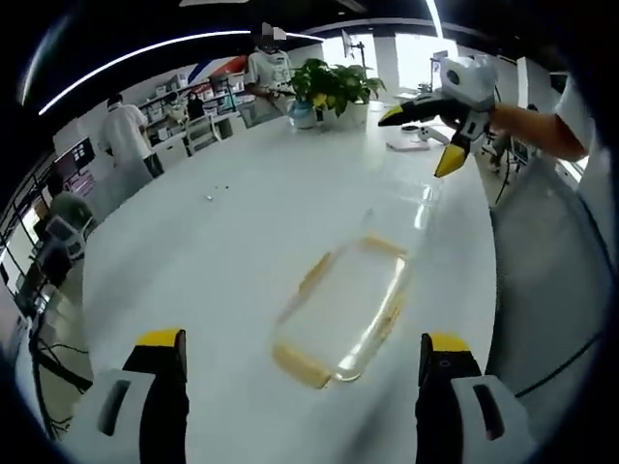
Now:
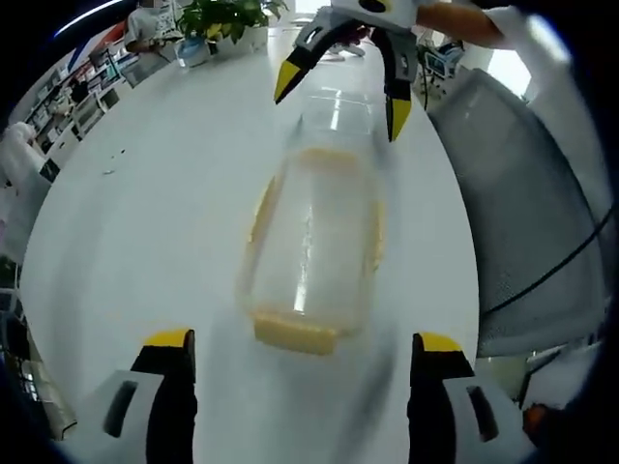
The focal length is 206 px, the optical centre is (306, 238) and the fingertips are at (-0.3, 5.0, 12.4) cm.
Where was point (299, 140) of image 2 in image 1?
[363, 228]
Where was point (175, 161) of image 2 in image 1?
[265, 211]
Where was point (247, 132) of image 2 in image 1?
[327, 207]
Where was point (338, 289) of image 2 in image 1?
[348, 341]
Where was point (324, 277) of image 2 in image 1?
[339, 334]
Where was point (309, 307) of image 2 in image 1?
[318, 350]
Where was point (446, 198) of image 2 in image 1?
[480, 293]
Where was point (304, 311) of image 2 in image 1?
[313, 351]
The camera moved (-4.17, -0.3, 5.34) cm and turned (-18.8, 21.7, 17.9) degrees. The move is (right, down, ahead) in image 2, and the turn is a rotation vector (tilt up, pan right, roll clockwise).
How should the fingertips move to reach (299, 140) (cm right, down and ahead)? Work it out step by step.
Same point in image 1: (363, 228)
Lens distortion: too large to triangulate
Estimated depth ≈ 24.5 cm
Right of the camera ≈ -0.9 cm
Down from the camera ≈ -12.8 cm
From the fingertips = (right, down, depth) − fingertips = (-0.9, -12.8, 24.5) − (-0.3, 5.0, 12.4) = (-0.6, -17.8, 12.1) cm
Between the fingers? no
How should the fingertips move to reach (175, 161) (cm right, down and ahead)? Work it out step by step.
Same point in image 1: (265, 211)
Lens distortion: too large to triangulate
Estimated depth ≈ 23.4 cm
Right of the camera ≈ -18.7 cm
Down from the camera ≈ -11.0 cm
From the fingertips = (right, down, depth) − fingertips = (-18.7, -11.0, 23.4) − (-0.3, 5.0, 12.4) = (-18.4, -16.0, 11.0) cm
Between the fingers? no
